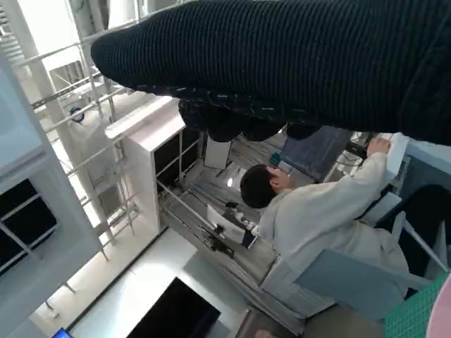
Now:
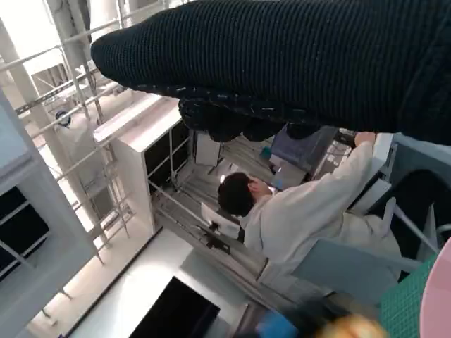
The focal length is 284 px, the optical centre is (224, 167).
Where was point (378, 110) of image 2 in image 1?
on the gripper
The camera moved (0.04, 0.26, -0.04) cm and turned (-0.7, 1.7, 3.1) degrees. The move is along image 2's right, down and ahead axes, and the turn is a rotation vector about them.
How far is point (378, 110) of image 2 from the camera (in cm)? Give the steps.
Match in image 1: it moves with the camera, so can't triangulate
Estimated depth ≈ 6.4 cm
